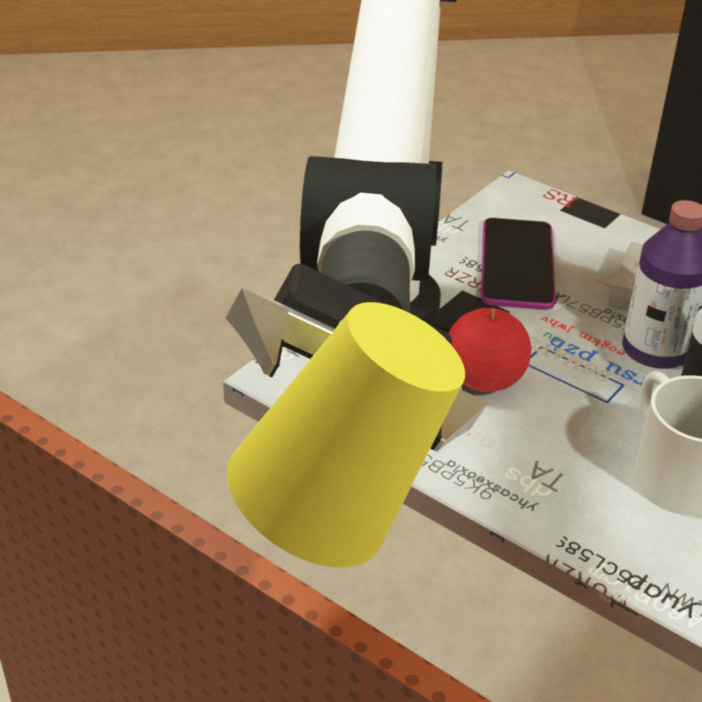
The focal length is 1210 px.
What's the length of the vector from the phone at pixel (x=517, y=264) to the mug at pixel (x=668, y=448) in inches? Digits only. 13.8
Say how much deeper the phone at pixel (x=517, y=264) sits than the surface at (x=684, y=418). Give it in inches. Digits only. 8.9
Work out how far the cup at pixel (x=347, y=437) is from the camera's viewpoint. Give it in inches. Digits only. 22.2
